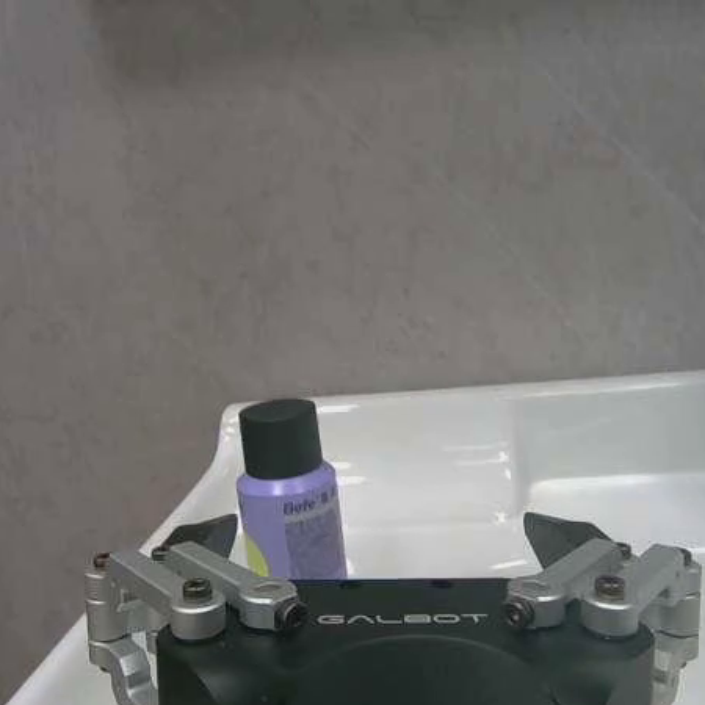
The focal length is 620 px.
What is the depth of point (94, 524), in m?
0.538
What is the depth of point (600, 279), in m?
0.433
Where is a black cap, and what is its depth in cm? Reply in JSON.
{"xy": [279, 431], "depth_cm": 25.9}
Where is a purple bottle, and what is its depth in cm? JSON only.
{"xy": [287, 489], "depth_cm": 25.8}
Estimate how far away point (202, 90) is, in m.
0.432
